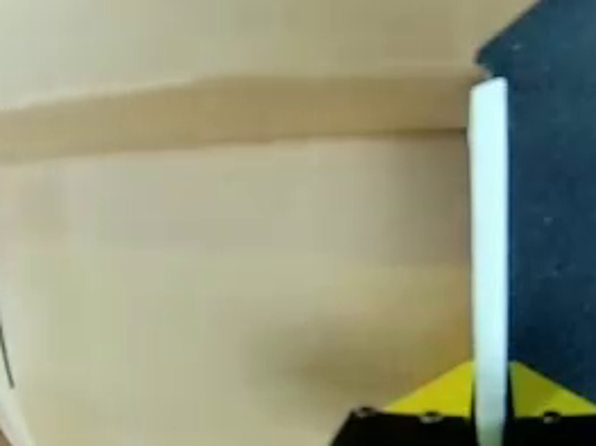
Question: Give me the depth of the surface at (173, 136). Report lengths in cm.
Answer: 12.4 cm

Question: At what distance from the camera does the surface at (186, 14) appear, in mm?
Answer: 118 mm

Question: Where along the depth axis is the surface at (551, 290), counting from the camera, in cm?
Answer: 9.9 cm

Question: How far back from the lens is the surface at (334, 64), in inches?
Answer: 4.6 in

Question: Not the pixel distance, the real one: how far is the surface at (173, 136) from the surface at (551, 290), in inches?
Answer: 4.1 in

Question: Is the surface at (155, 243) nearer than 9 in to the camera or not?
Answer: yes

